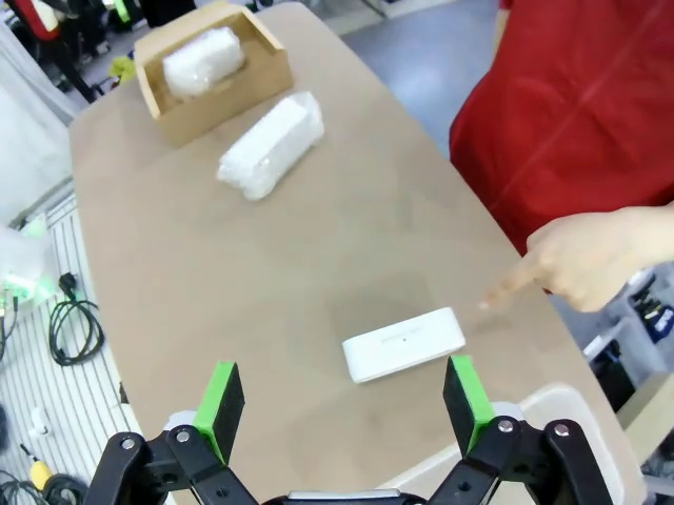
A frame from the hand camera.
Q1. So how far away from us is point (186, 362) in this picture (millimetres)?
A1. about 495 mm

Q2. Point (154, 128) — depth (millimetres)?
A2. about 642 mm

Q3. Is point (28, 262) less than 1000 mm from the camera?
A3. yes

Q4. What is the distance between the camera and point (383, 290) (millimetres)?
A4. about 508 mm

